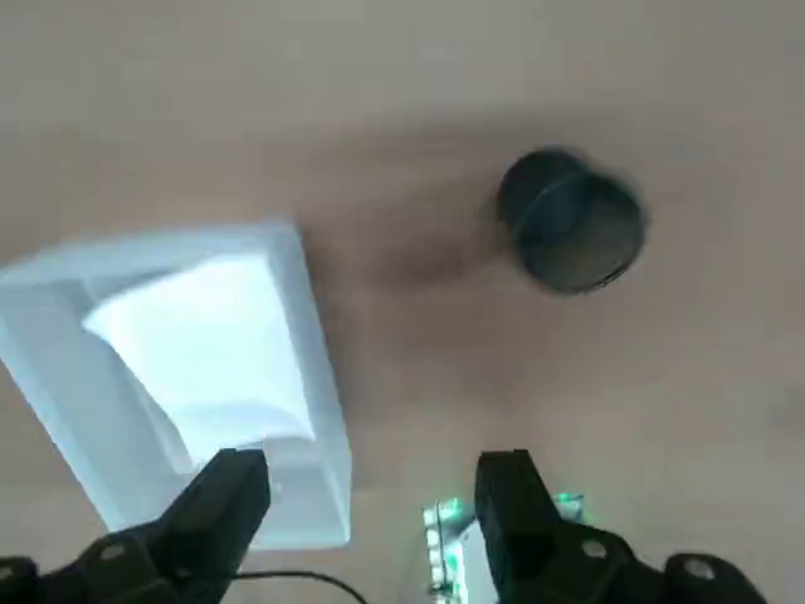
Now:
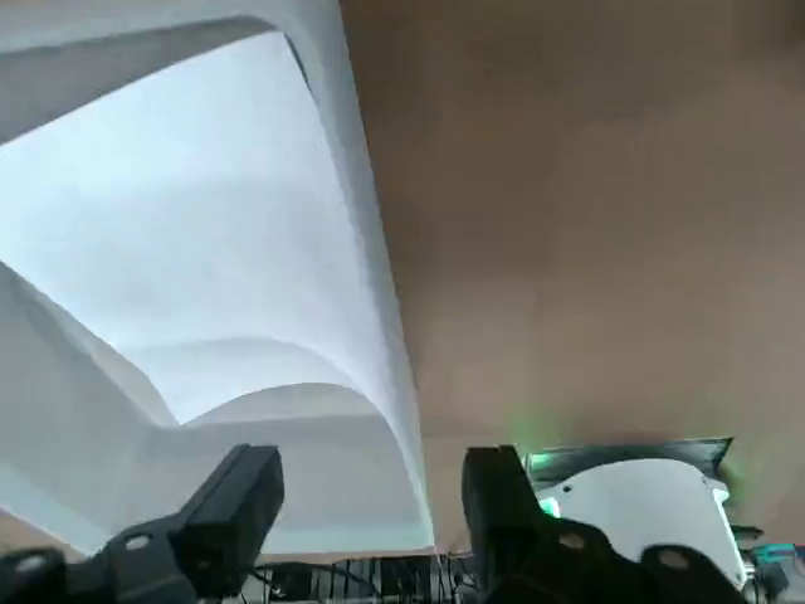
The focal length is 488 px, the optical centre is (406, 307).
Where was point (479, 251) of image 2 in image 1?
[376, 346]
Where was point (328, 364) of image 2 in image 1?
[292, 419]
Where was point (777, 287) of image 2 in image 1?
[555, 373]
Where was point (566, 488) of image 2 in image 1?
[466, 537]
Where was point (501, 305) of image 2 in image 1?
[394, 381]
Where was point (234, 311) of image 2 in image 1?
[238, 381]
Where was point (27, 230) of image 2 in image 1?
[133, 329]
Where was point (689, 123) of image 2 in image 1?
[468, 282]
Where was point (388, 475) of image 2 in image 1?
[326, 499]
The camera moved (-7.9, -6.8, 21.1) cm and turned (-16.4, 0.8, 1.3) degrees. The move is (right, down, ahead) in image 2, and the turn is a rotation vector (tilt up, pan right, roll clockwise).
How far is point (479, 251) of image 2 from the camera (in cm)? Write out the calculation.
Same point in image 1: (376, 346)
Lens distortion: small
With the camera's turn undone = (376, 346) rotated by (16.4, -0.8, -1.3) degrees = (368, 206)
Parallax in x = 368 - 479 = -111 px
Pixels from centre = 368 - 406 = -38 px
Depth = (focal length * move right - pixels from centre * move ahead) / parallax = (488 * (-7.9) - (-38) * 21.1) / (-111) = (-3855.2 - (-801.8)) / (-111) = -3053.4 / (-111) = 27.5 cm
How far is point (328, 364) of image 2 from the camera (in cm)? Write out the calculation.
Same point in image 1: (292, 419)
Lens distortion: small
With the camera's turn undone = (292, 419) rotated by (16.4, -0.8, -1.3) degrees = (289, 280)
Parallax in y = 280 - 364 = -84 px
Pixels from centre = 280 - 307 = -27 px
Depth = (focal length * move down - pixels from centre * move ahead) / parallax = (488 * (-6.8) - (-27) * 21.1) / (-84) = (-3318.4 - (-569.7)) / (-84) = -2748.7 / (-84) = 32.7 cm
